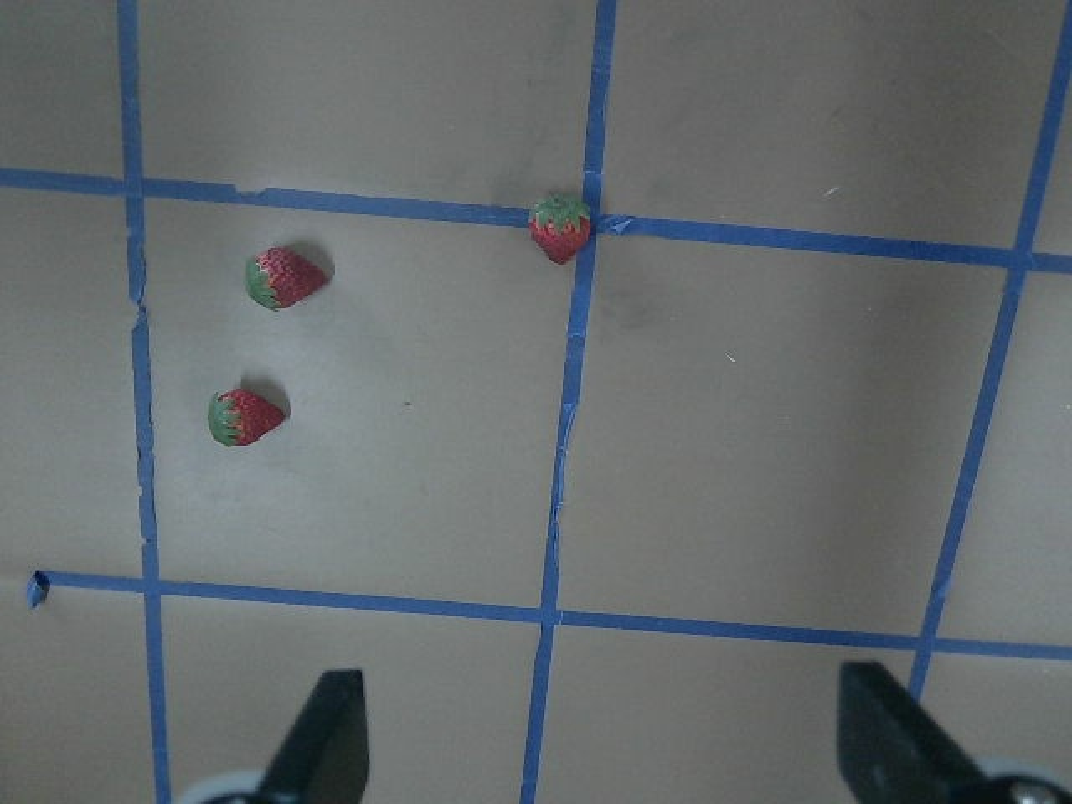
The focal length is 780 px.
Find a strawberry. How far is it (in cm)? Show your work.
Pixel: (287, 277)
Opposite edges: (250, 294), (310, 260)
Span in pixels = sqrt((310 - 250)**2 + (294 - 260)**2) = 69 px
True span ~ 3.5 cm
Depth = focal length * true span / span in pixels = 780 * 3.5 / 69 = 39.6 cm
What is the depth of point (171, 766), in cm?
50.7
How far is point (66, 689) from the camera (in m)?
0.491
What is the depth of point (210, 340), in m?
0.433
